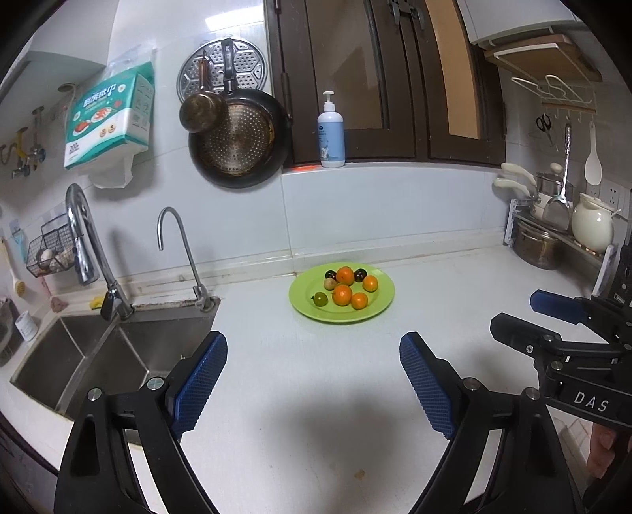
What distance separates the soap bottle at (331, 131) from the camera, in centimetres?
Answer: About 48 cm.
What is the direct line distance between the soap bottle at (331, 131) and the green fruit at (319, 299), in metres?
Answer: I get 0.37 m.
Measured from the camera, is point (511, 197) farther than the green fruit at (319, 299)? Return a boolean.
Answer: True
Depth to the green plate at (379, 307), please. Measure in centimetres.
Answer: It's 43 cm away.
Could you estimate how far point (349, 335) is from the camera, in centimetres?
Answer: 40 cm or so.
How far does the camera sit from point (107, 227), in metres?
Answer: Point (107, 227) sits about 0.49 m away.
